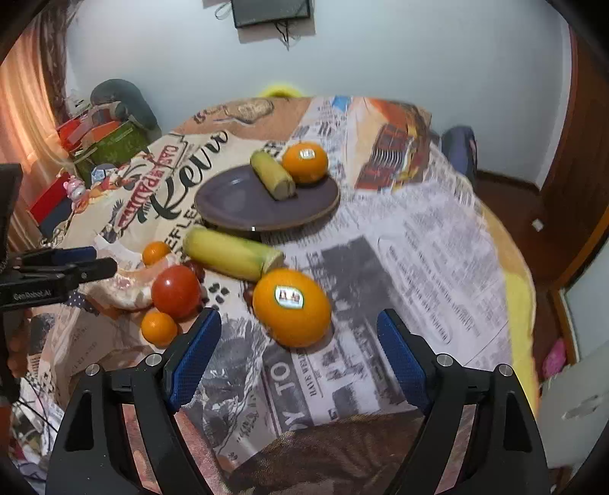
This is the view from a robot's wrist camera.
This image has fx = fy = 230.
what is distance of the spot at pixel x=222, y=225 to the camera
23.9 cm.
What's the camera's distance to the spot at pixel x=228, y=436?
12.0 cm.
Depth estimate for the spot at pixel x=198, y=172, please.
38.6 cm.
How far are the spot at pixel x=249, y=378 and the spot at pixel x=235, y=391 from each other?
1.5 cm.
Where along the depth axis is the spot at pixel x=451, y=203, counting from the camera?
27.4 cm.
How far away from the viewer does the spot at pixel x=407, y=163 sit?
34.7 cm.
Quick one: depth of the spot at pixel x=249, y=378?
16.1 cm.
